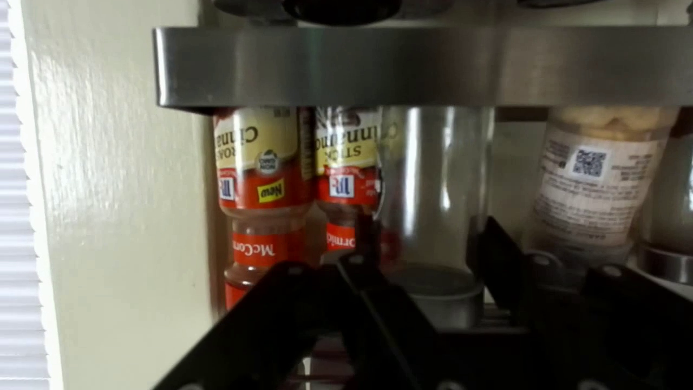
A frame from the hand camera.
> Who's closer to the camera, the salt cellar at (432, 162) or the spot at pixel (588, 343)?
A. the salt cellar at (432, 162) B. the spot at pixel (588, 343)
B.
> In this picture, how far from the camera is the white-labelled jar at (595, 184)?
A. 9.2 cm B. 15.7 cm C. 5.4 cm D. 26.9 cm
B.
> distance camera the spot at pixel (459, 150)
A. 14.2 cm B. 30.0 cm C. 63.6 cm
A.
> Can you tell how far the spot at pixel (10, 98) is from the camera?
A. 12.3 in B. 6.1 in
A.
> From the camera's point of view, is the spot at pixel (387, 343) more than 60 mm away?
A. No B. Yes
B.
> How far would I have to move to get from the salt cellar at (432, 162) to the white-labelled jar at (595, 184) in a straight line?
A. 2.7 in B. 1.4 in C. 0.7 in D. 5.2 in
A.
